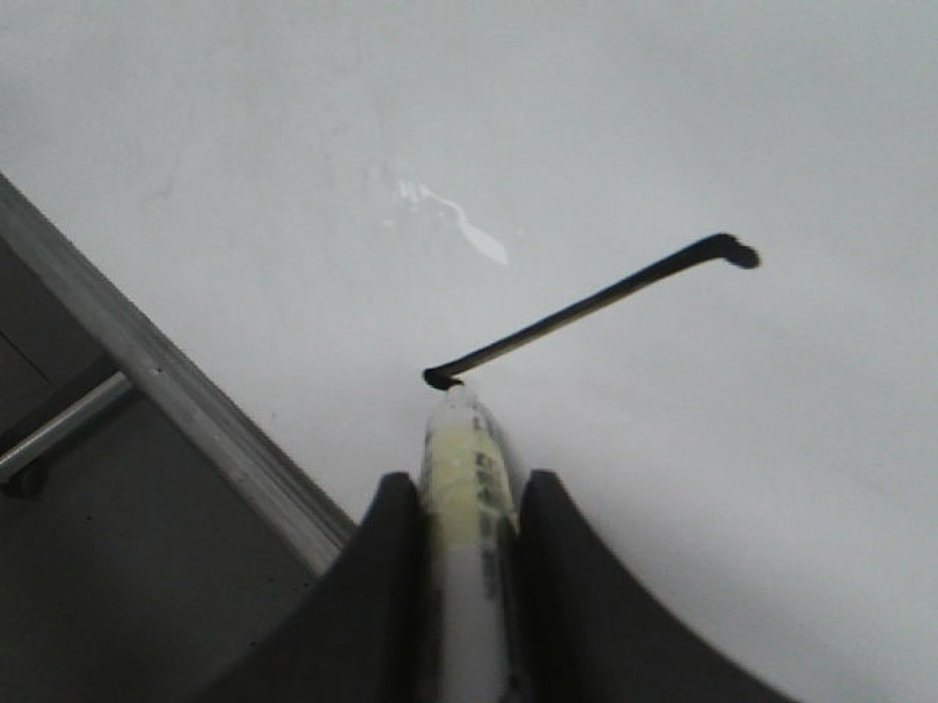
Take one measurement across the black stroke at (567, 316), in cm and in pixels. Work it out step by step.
Real size ~ 8.7 cm
Opposite edges: (423, 374), (747, 246)
Apparent size = sqrt((747 - 423)**2 + (374 - 246)**2) = 348 px
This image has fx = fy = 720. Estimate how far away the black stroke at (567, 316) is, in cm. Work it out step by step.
Distance = focal length * real size / apparent size = 720 * 8.7 / 348 = 18.0 cm
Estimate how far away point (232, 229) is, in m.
0.227
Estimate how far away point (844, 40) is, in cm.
14.1
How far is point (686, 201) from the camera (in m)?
0.157
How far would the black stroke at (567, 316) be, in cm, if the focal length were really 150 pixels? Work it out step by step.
Distance = focal length * real size / apparent size = 150 * 8.7 / 348 = 3.8 cm
